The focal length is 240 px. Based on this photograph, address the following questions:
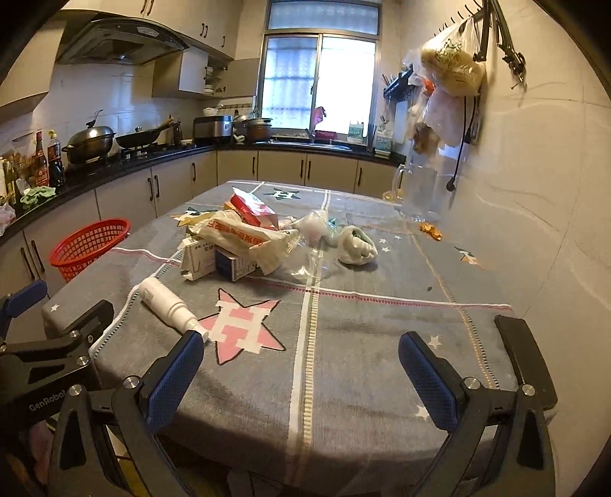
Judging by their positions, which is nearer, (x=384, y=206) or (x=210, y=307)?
(x=210, y=307)

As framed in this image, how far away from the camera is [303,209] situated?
542 mm

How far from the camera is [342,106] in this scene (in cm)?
182.1

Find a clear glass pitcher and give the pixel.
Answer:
(419, 191)

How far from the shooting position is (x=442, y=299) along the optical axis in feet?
0.945

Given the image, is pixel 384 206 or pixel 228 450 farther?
pixel 384 206

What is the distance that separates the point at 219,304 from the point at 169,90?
1.888 m

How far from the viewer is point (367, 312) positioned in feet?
0.848

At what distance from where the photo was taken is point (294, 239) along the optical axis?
0.280 m

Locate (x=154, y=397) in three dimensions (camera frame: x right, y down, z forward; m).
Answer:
(-0.049, 0.044, 0.057)

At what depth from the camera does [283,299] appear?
267mm

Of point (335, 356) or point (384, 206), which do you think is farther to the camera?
point (384, 206)

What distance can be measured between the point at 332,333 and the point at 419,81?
119.6 cm

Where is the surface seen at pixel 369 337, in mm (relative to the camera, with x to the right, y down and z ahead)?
(69, 75, 225)

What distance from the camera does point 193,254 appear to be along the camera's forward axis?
0.264m

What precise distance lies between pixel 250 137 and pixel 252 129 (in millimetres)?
82

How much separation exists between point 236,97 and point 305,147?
1.073 meters

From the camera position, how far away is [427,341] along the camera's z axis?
0.720 feet
